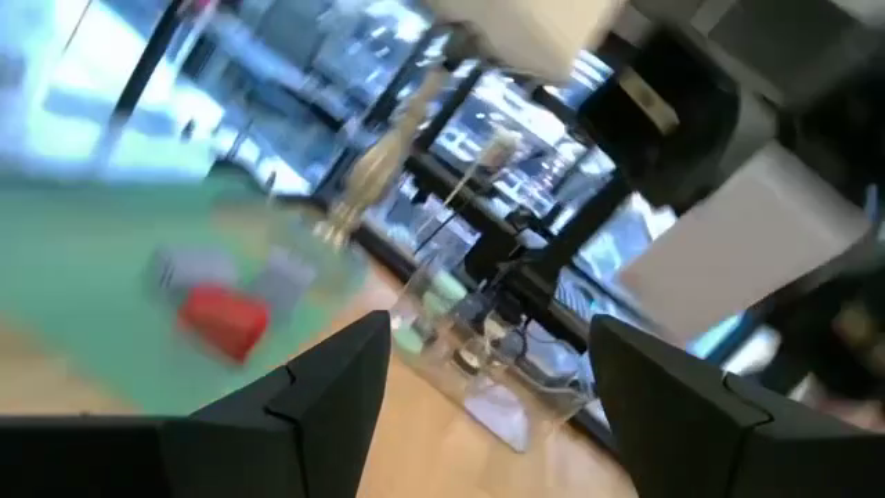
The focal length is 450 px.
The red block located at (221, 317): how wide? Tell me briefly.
Just about 61mm.

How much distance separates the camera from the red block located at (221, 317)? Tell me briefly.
319mm.

